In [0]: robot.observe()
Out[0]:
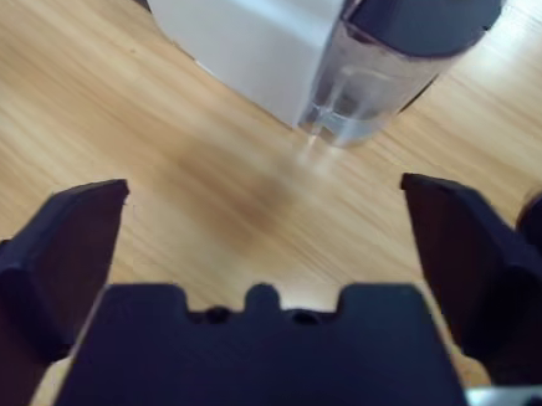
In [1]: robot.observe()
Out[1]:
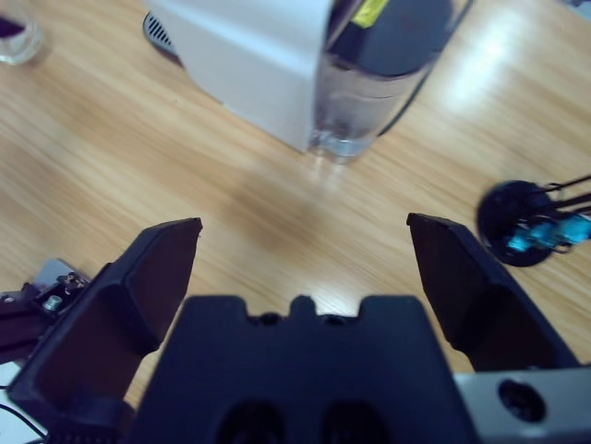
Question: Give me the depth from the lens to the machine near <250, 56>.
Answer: 23.1 cm.

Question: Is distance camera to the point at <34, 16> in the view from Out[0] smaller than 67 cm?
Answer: Yes.

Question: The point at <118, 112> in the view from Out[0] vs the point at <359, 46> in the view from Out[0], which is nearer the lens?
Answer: The point at <359, 46> in the view from Out[0].

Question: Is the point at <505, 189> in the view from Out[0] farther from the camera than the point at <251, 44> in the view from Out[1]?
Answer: Yes.

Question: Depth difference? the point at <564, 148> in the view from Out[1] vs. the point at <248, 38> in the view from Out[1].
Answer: 15.2 cm.

